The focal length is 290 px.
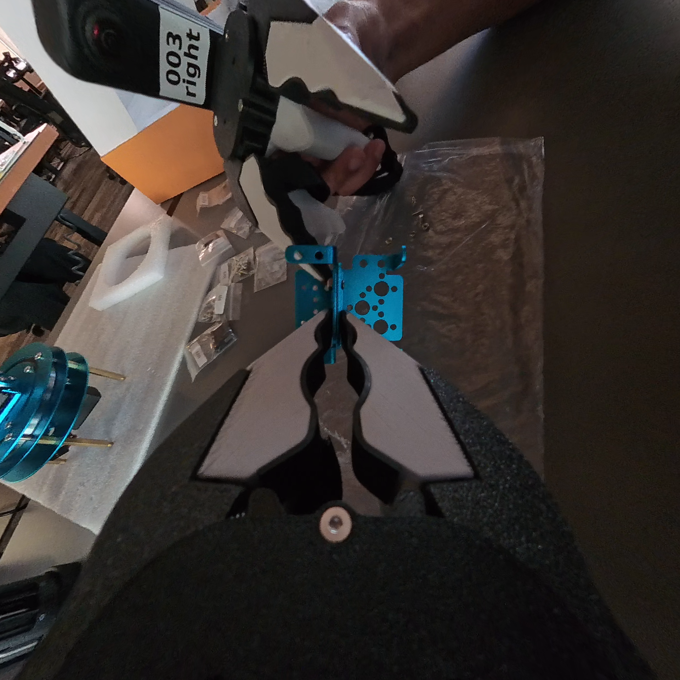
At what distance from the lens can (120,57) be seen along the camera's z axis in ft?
0.483

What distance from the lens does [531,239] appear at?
0.195 meters

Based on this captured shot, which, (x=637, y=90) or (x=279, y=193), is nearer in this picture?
(x=279, y=193)

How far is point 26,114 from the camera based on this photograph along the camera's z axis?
2.947 m

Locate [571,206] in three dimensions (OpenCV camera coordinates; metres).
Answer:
(0.157, -0.090, 0.193)

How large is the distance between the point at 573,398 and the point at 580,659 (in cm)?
14.8

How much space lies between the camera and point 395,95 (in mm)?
102

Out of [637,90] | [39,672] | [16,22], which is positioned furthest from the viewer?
[16,22]

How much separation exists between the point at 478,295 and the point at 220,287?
0.240 meters

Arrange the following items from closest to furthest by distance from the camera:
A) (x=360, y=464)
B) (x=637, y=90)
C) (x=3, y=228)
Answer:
1. (x=360, y=464)
2. (x=637, y=90)
3. (x=3, y=228)

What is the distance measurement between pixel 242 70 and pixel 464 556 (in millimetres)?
228

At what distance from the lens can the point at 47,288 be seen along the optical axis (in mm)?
1381

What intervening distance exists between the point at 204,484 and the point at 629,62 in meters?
0.381

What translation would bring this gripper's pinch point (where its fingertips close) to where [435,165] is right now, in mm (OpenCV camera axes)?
(86, -142, 103)

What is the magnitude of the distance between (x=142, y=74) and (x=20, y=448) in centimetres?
28.4

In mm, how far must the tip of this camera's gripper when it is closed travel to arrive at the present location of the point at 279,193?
83

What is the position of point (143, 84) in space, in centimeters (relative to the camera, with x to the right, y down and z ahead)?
(-11.1, -14.4, 16.1)

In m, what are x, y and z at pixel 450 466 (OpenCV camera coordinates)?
(0.025, 0.029, 0.065)

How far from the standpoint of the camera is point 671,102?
192 mm

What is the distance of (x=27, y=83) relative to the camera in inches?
142.24

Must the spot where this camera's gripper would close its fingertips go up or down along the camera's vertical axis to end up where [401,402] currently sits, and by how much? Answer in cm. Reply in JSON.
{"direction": "down", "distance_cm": 3.2}

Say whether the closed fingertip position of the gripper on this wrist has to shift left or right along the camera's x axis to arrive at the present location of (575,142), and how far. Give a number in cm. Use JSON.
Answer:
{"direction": "right", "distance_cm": 17.3}

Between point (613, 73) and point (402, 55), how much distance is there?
162 millimetres

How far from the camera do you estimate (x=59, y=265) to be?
1.380 metres

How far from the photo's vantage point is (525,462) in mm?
66

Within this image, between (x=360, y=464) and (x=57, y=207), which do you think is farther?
(x=57, y=207)
